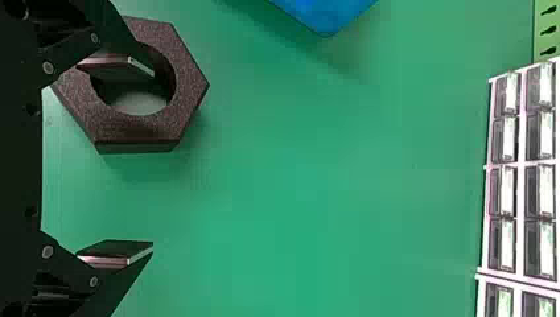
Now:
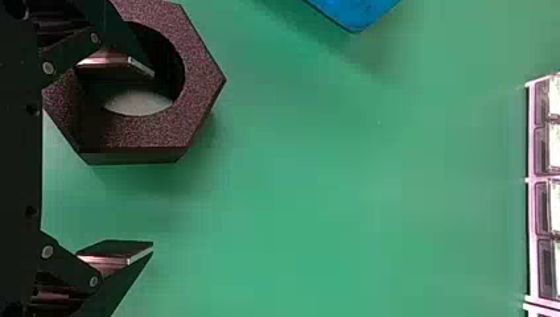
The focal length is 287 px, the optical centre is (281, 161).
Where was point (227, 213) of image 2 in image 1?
[215, 195]
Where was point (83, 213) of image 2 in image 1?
[97, 194]
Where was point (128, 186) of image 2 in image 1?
[132, 173]
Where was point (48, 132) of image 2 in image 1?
[66, 129]
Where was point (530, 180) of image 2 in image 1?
[487, 167]
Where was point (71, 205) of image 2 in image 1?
[87, 188]
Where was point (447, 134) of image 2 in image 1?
[411, 126]
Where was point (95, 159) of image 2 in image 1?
[105, 149]
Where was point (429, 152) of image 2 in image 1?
[395, 143]
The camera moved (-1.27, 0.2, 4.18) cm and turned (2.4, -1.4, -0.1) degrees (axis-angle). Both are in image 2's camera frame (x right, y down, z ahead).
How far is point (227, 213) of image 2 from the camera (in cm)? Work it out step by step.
Match in image 1: (215, 195)
Lens distortion: small
With the camera's turn undone = (215, 195) rotated by (-2.4, 1.4, 0.1) degrees = (222, 207)
Parallax in y = 207 - 213 = -6 px, too small to triangulate
Estimated depth ≈ 20.8 cm
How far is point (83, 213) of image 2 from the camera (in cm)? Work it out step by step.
Match in image 1: (97, 194)
Lens distortion: small
With the camera's turn undone = (97, 194) rotated by (-2.4, 1.4, 0.1) degrees = (106, 205)
Parallax in x = 106 - 83 = 23 px
Pixels from centre = 106 - 281 = -175 px
Depth = (focal length × move right - pixels from centre × move ahead) / parallax = (287 × (-1.27) - (-175) × 4.18) / 23 = (-364.49 - (-731.5)) / 23 = 367.01 / 23 = 16.0 cm
